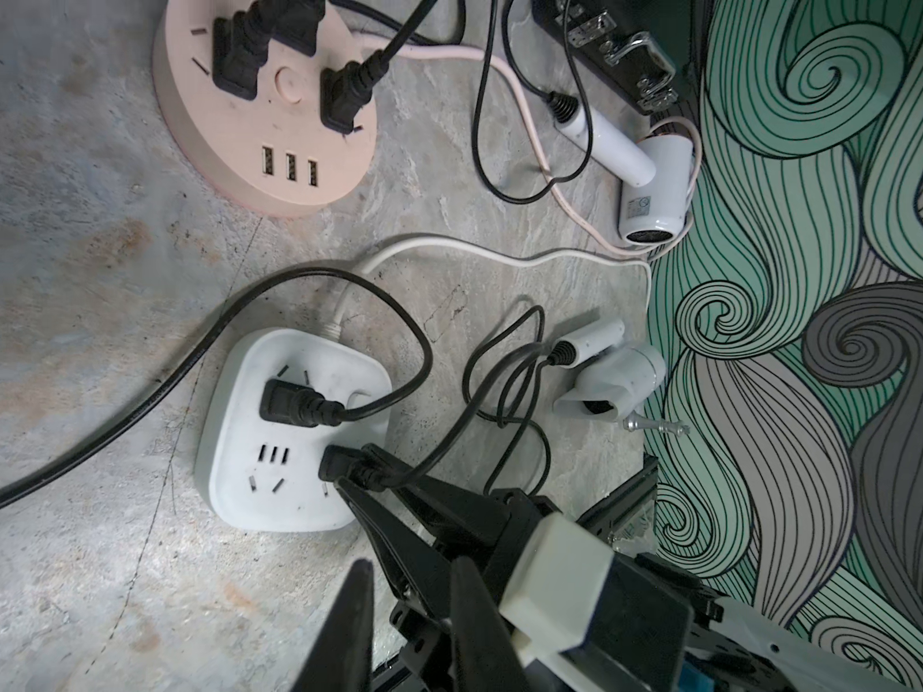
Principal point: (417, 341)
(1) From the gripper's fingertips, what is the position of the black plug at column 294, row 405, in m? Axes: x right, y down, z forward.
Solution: [-0.057, -0.027, 0.094]
